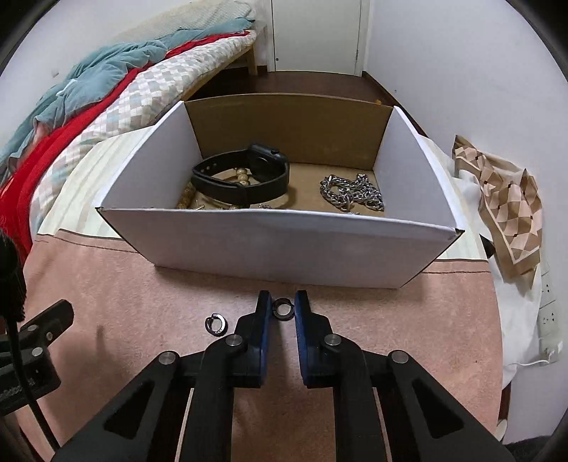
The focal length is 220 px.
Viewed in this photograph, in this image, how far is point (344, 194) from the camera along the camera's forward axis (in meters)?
0.169

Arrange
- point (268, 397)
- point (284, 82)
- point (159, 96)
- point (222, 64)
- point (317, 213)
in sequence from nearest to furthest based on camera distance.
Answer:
point (317, 213)
point (268, 397)
point (159, 96)
point (222, 64)
point (284, 82)

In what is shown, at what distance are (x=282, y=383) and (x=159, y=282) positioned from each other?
0.353ft

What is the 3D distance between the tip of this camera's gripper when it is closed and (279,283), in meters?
0.014

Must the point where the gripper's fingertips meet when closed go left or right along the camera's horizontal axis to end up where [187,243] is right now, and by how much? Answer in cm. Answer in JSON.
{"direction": "left", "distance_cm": 4.8}

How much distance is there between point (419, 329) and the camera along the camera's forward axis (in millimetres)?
116

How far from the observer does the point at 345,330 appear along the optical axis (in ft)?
0.396

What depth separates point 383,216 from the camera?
161mm

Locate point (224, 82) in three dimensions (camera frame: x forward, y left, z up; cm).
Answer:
(154.3, 52.2, 142.8)

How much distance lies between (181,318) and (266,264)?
7.0cm

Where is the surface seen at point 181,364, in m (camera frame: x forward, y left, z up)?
(0.067, 0.038, -0.046)

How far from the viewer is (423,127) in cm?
92.8

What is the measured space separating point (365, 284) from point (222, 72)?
2406mm

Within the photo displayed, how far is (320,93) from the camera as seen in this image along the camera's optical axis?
4.346ft

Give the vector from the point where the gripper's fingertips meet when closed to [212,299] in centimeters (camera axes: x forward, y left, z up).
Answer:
(0.3, 4.6, 0.0)

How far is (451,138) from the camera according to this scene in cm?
70.5

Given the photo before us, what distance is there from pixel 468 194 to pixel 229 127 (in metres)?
0.668

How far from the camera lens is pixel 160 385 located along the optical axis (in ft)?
0.169

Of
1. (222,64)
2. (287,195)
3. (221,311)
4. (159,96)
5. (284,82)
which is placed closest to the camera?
(221,311)

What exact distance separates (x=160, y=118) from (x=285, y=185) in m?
0.496

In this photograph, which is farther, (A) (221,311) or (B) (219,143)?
(B) (219,143)

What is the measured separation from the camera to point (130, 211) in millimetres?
82

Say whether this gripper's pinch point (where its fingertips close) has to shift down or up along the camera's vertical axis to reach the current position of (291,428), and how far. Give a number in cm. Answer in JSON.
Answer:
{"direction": "down", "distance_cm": 6.9}

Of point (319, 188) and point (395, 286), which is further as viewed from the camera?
point (319, 188)

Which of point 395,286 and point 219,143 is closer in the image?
point 395,286

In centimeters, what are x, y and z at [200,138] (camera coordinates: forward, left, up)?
(17.7, 7.6, 9.6)

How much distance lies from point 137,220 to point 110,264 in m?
0.102
